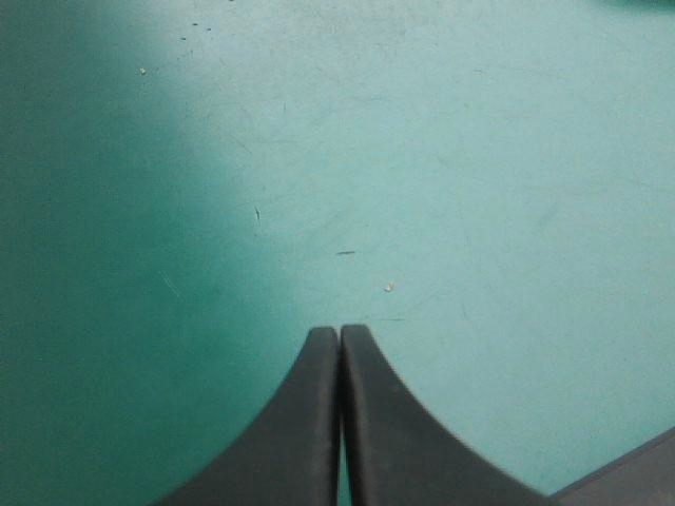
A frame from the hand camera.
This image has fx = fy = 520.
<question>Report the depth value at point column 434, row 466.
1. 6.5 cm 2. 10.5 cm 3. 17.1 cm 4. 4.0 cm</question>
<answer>1</answer>
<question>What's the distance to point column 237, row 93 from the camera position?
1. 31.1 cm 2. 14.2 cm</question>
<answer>1</answer>
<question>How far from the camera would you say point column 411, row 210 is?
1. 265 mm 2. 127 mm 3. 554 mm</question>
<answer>1</answer>
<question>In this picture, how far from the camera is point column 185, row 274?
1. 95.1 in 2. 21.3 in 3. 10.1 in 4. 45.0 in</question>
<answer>3</answer>
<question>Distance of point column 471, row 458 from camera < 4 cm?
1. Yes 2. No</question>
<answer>2</answer>
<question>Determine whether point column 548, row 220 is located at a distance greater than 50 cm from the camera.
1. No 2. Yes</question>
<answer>1</answer>
